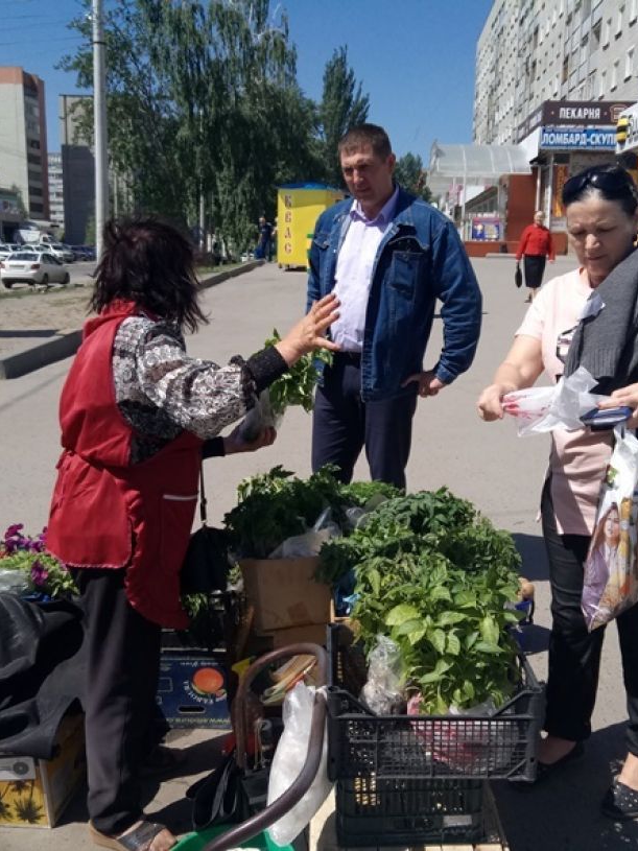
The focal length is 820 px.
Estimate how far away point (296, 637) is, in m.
3.154
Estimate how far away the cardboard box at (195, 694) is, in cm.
318.6
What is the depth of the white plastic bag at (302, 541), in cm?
316.0
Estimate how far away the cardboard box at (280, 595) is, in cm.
310.0
